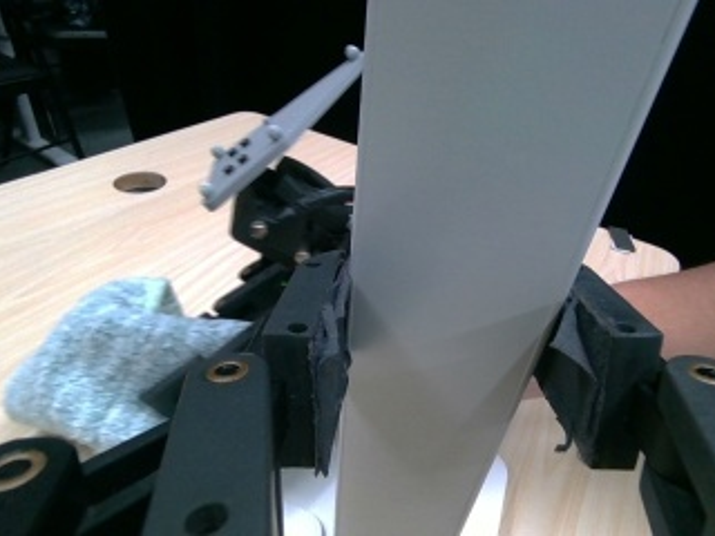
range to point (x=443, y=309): 92 millimeters
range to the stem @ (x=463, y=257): 85 millimeters
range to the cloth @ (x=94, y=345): 236 millimeters
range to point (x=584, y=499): 260 millimeters
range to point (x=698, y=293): 224 millimeters
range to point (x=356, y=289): 95 millimeters
